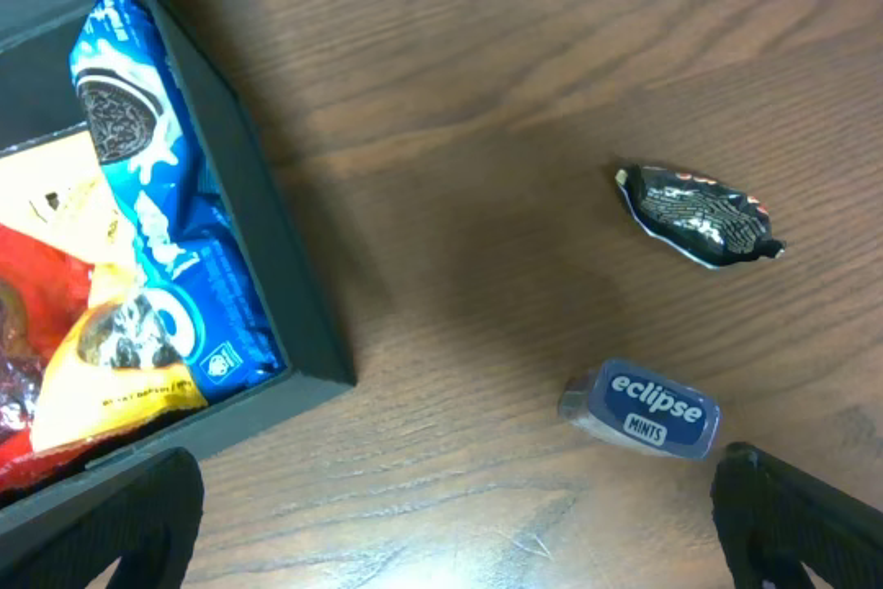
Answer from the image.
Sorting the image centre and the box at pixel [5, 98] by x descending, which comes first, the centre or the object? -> the centre
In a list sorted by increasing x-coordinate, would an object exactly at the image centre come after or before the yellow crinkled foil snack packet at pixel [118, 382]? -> after
